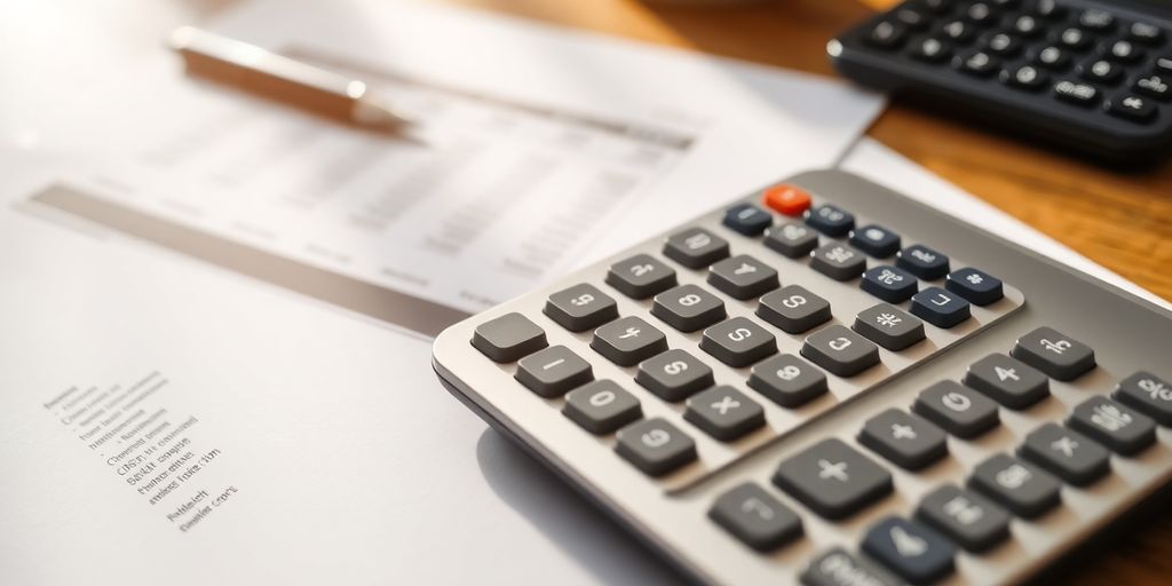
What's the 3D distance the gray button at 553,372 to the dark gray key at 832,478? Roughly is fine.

Around 5 cm.

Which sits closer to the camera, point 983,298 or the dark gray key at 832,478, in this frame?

The dark gray key at 832,478.

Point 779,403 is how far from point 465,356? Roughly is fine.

Around 5 cm.

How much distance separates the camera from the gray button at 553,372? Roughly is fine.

Around 27 cm.

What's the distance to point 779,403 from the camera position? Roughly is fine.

Around 26 cm.

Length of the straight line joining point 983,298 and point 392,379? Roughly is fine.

Around 10 cm.

